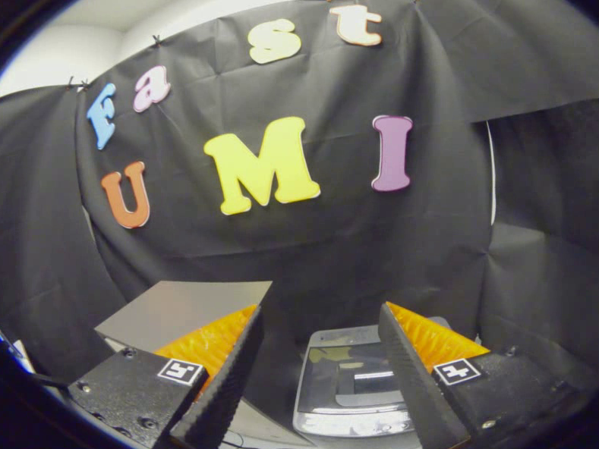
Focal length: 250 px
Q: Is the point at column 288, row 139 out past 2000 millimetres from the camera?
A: no
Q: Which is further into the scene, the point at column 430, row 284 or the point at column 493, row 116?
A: the point at column 430, row 284
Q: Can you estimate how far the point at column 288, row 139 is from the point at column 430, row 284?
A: roughly 836 millimetres
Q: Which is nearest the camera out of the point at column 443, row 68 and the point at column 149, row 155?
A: the point at column 443, row 68
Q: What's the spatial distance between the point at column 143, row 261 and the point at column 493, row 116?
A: roughly 1597 millimetres
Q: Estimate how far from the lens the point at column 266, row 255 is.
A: roughly 923 millimetres
